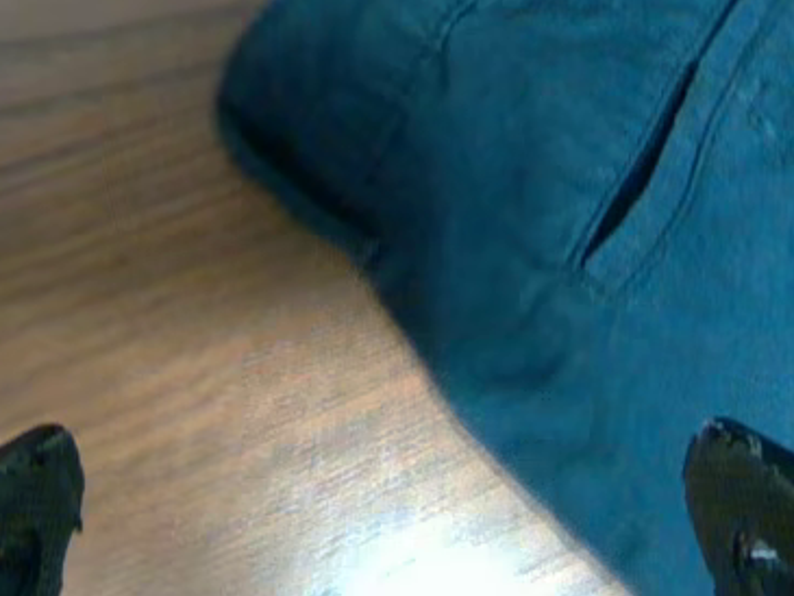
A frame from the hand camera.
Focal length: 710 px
From the end effector fingertips to the blue cloth near x=649, y=90 it is 14 centimetres.
